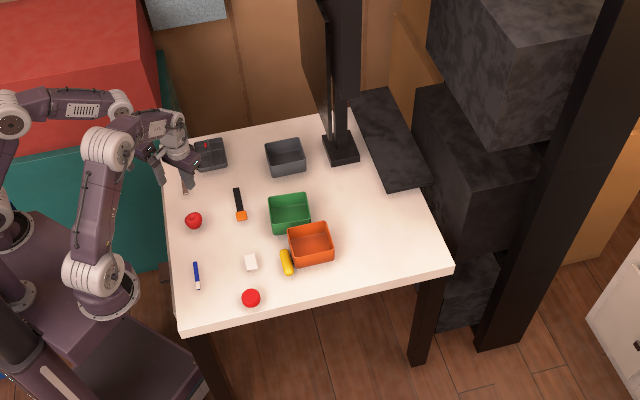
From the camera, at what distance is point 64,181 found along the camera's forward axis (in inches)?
80.94

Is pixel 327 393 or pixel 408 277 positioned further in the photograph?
pixel 327 393

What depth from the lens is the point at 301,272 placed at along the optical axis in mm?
1673

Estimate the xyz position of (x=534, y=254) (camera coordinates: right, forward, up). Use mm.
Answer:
(651, 1761, -165)

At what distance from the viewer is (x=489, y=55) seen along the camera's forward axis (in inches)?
52.81

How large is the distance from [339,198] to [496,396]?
101.3 centimetres

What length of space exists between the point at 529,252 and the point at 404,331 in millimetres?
774

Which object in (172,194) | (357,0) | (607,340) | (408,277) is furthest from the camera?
(607,340)

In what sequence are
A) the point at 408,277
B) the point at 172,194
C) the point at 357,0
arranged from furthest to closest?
the point at 172,194 → the point at 408,277 → the point at 357,0

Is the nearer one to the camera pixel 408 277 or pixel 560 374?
pixel 408 277

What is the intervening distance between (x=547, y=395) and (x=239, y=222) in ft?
4.394

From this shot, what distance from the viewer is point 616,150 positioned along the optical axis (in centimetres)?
144.2

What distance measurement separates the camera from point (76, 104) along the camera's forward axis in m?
1.384

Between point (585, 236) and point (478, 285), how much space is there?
617 millimetres

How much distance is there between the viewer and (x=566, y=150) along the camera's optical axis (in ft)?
4.560

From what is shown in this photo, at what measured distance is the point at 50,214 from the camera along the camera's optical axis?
2163mm

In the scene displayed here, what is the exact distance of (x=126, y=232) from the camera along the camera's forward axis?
234.5 centimetres

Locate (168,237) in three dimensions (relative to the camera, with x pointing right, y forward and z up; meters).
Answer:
(-0.462, 1.769, -0.114)

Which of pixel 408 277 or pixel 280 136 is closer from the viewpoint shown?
pixel 408 277

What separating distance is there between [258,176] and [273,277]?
15.46 inches

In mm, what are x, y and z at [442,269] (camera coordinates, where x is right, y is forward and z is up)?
(352, 1670, -200)

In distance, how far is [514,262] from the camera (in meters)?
1.775

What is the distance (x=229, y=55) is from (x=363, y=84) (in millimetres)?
652
